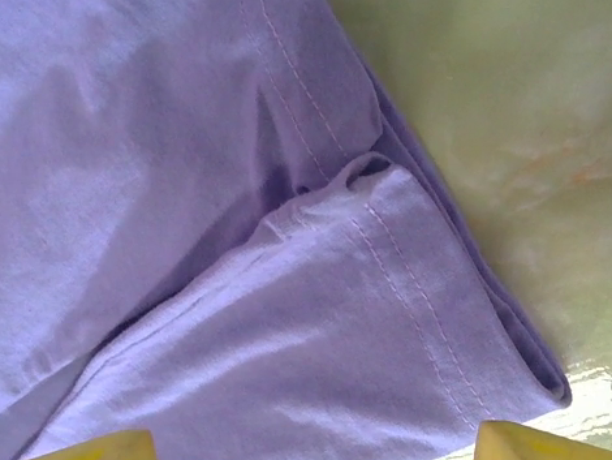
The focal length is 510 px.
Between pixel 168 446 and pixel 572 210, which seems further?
pixel 168 446

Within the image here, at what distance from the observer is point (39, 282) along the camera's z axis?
0.177 m

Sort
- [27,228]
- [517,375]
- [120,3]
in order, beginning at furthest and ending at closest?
[27,228]
[120,3]
[517,375]

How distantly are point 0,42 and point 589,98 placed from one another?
0.548 ft

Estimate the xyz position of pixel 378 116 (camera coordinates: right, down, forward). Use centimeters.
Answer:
(1.7, -2.7, 12.1)

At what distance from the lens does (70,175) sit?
16.4 centimetres

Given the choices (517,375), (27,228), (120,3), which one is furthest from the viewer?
(27,228)

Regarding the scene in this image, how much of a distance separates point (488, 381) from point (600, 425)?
37mm

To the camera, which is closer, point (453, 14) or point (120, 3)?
point (453, 14)

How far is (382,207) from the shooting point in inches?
4.98

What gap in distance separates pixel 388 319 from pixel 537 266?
0.130 ft

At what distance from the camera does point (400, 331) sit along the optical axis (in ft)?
0.435

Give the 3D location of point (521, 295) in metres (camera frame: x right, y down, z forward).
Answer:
(0.056, 0.017, 0.130)

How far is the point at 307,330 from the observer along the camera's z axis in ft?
0.483

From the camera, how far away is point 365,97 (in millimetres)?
121

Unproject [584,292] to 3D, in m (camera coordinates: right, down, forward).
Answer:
(0.069, 0.015, 0.124)

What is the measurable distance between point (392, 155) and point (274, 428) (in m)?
0.092

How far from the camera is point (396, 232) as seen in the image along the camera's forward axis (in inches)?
5.01

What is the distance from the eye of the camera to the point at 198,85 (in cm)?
14.2

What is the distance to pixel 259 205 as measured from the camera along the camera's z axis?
0.462ft

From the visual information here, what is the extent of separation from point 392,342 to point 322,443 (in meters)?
0.042

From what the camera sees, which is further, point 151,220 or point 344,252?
point 151,220
